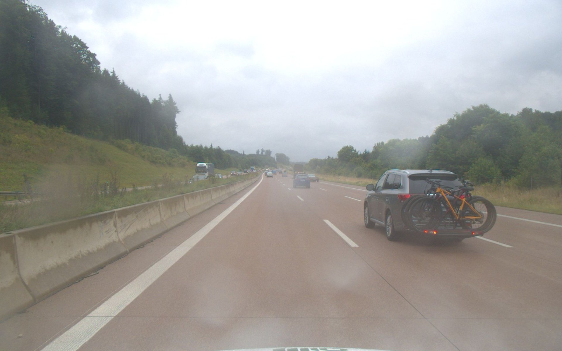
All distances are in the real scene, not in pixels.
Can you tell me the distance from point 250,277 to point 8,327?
322 centimetres

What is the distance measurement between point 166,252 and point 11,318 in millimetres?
4422

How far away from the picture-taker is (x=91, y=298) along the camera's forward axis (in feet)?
19.0

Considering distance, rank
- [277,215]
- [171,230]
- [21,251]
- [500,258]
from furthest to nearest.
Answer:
[277,215] → [171,230] → [500,258] → [21,251]

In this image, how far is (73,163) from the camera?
76.6 m

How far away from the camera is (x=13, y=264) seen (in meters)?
5.34

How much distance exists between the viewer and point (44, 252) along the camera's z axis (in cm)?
604

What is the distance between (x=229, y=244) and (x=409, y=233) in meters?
3.84

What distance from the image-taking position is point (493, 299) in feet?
19.4

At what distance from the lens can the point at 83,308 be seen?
5.35 m

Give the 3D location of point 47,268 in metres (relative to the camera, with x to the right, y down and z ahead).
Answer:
(-3.05, 1.16, 6.04)

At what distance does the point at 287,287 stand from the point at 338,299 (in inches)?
34.2

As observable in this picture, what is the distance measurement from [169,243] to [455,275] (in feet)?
19.6

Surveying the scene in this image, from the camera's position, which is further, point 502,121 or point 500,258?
point 502,121

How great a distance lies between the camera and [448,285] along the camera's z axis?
21.7ft

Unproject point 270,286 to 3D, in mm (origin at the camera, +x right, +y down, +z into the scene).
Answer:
(-215, 1503, 6553)

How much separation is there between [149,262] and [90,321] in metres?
3.20

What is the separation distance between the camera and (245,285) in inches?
258

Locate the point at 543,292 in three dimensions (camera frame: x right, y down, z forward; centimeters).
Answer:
(343, 152, 630)

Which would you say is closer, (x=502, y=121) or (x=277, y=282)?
(x=277, y=282)

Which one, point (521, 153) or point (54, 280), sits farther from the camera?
point (521, 153)

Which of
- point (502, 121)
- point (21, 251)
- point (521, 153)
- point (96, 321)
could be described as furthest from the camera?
point (502, 121)

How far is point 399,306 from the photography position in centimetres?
552
